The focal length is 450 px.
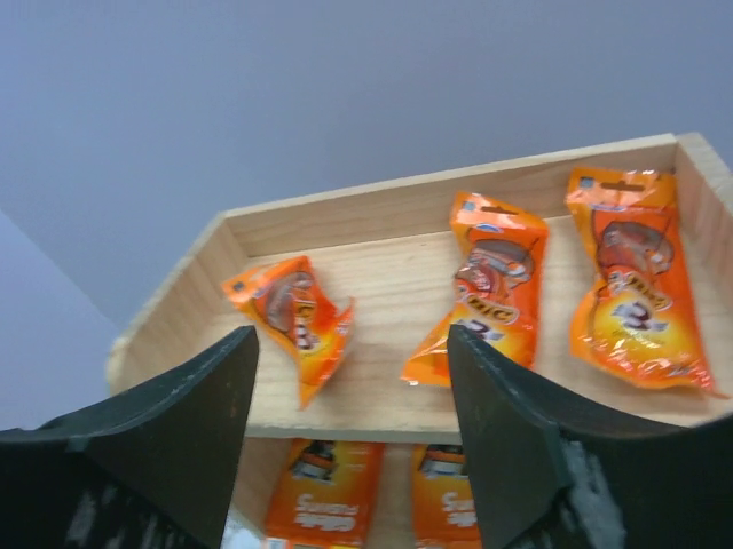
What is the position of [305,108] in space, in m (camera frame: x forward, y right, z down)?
(0.490, -0.070, -0.184)

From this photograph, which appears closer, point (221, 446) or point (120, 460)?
point (120, 460)

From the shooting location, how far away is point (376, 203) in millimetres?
381

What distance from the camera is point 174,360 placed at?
1.151 feet

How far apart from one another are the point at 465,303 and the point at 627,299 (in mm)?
86

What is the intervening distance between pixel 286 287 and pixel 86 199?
48.6 centimetres

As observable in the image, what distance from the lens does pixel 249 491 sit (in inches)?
16.76

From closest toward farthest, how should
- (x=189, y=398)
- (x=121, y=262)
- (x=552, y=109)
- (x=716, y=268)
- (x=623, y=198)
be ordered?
1. (x=189, y=398)
2. (x=716, y=268)
3. (x=623, y=198)
4. (x=552, y=109)
5. (x=121, y=262)

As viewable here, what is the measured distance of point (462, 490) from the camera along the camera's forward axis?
411 mm

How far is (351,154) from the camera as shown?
51.3cm

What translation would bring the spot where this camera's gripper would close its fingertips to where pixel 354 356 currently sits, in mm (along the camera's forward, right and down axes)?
(160, -4, 35)

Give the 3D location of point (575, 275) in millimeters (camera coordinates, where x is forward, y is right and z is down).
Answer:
(306, 141, -1)

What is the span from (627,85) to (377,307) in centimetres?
30.5

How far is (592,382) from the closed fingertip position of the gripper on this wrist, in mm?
164

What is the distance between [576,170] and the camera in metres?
0.325

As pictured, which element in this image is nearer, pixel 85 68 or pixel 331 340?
pixel 331 340

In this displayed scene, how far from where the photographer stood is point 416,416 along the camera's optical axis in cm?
26.0

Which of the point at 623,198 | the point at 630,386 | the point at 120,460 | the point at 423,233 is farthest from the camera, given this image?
the point at 423,233

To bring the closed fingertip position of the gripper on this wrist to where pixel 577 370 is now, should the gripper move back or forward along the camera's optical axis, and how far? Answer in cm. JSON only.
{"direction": "forward", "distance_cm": 10.3}

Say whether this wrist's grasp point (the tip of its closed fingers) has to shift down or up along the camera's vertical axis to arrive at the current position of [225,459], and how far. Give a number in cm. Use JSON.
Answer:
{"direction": "down", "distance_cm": 2.7}

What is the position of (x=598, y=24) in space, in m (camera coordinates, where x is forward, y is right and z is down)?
(0.377, 0.194, -0.214)

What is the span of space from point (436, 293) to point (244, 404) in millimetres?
219

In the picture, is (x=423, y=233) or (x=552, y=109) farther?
(x=552, y=109)

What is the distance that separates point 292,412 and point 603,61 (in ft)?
1.288

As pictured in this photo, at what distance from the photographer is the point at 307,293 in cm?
31.2

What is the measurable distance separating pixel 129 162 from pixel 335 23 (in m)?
0.337

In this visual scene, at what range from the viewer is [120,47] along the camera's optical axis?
19.27 inches
